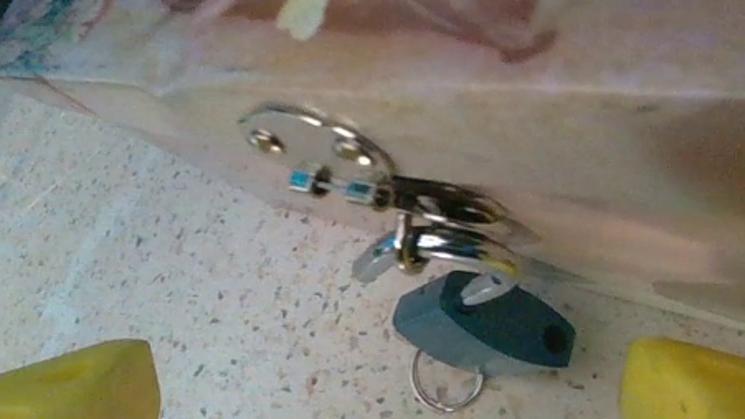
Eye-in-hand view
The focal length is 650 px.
Operator: In which direction, right or left, would the padlock seen at 486,329 travel across the frame if it were taken away from the middle?
Robot: right
Operator: If this picture were rotated 90 degrees clockwise, which of the silver shackle seen at 448,248 or the padlock seen at 486,329 would be further left?
Robot: the padlock
